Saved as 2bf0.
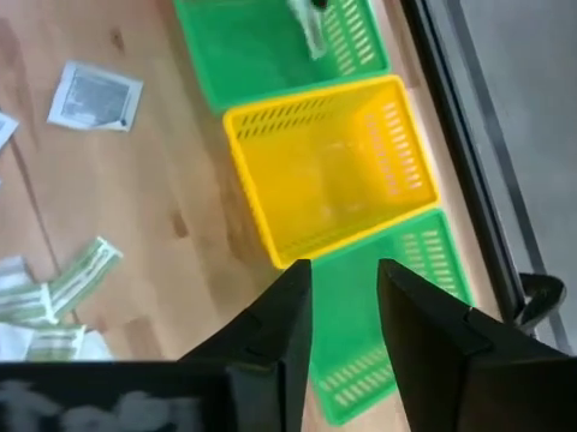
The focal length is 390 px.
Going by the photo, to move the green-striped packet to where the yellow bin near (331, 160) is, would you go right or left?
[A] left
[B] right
B
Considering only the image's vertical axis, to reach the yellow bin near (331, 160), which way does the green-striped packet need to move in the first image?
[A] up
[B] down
A
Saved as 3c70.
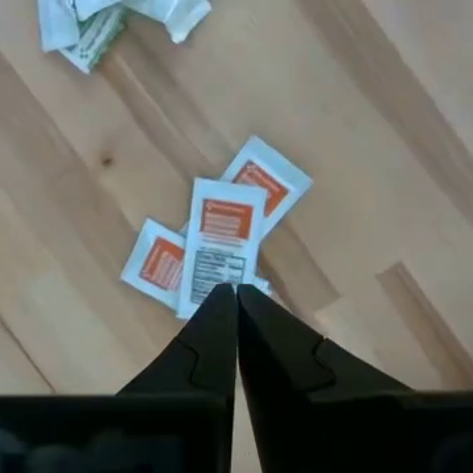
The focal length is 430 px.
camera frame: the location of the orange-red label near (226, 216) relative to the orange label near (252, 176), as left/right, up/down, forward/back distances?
11 mm to the left, 16 mm down and 5 mm forward
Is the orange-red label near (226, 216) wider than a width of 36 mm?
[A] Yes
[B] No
B
